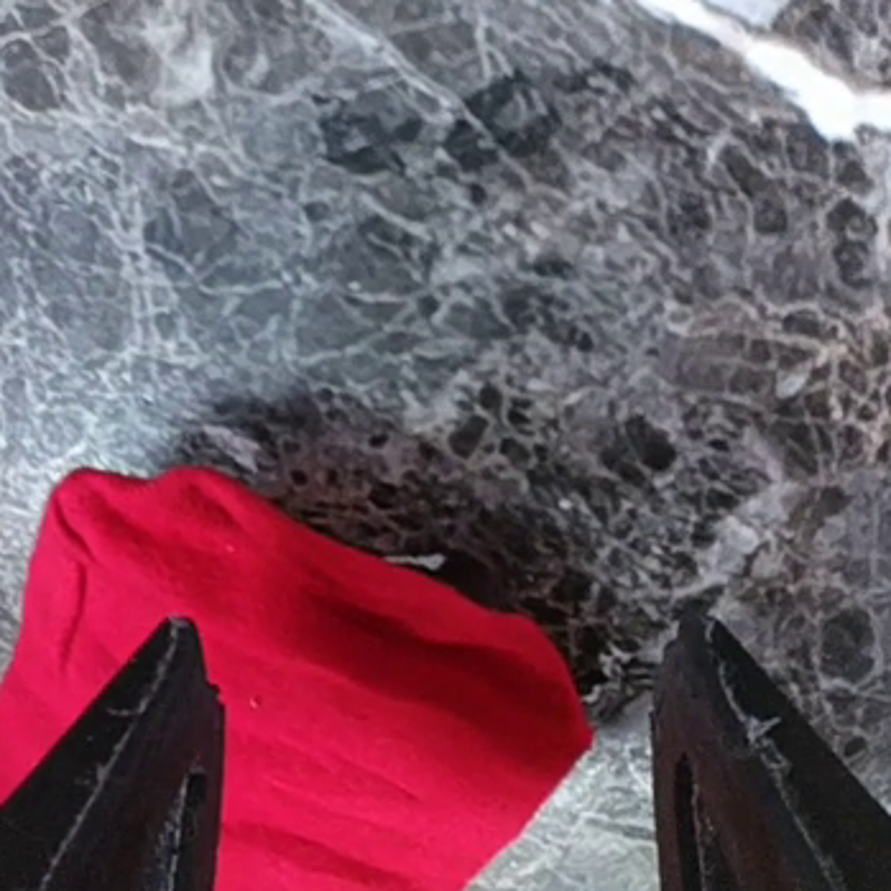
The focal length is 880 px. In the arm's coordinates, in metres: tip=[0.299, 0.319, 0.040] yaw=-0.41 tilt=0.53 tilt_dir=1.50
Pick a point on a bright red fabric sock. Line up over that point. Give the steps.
Bright red fabric sock: pixel (407, 723)
Where the gripper would land: (488, 528)
Offset right in the picture ≈ -0.009 m
Offset up in the picture ≈ -0.025 m
Picture right, in the arm's axes = (cos(yaw), sin(yaw)) = (cos(-0.41), sin(-0.41)) = (0.917, -0.399)
Picture up, in the arm's axes = (-sin(yaw), cos(yaw)) = (0.399, 0.917)
Move = offset right × picture right + offset up × picture up = -0.009 × (0.917, -0.399) + (-0.025) × (0.399, 0.917) = (-0.018, -0.019) m
New position = tip + move = (0.299, 0.319) + (-0.018, -0.019) = (0.281, 0.300) m
Distance to move = √((-0.018)² + (-0.019)²) = 0.026 m
Lined up before moving (within 0.02 m)? 0.026 ≥ 0.02, so no
